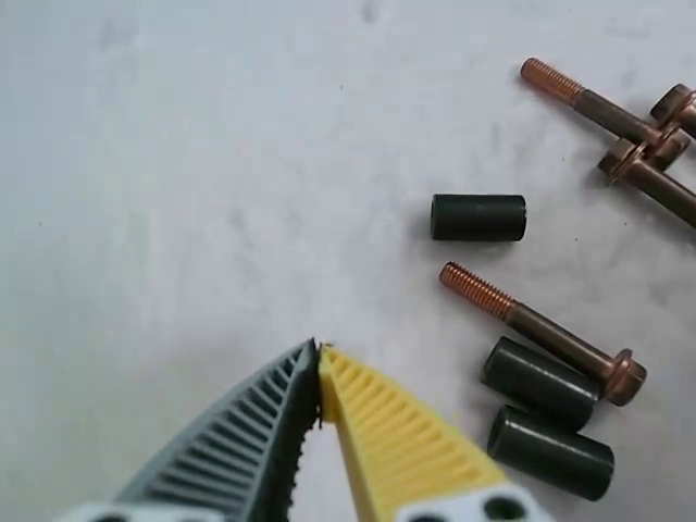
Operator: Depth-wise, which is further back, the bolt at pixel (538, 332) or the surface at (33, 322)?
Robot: the surface at (33, 322)
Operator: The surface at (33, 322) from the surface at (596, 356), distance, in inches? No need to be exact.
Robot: roughly 8 inches
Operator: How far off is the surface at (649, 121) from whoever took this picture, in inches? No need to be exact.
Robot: roughly 8 inches
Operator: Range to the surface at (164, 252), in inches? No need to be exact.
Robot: roughly 8 inches
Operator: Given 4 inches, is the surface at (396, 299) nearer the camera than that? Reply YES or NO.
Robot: NO
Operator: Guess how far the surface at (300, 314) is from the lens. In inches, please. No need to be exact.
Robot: roughly 7 inches
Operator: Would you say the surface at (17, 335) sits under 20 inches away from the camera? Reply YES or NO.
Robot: YES
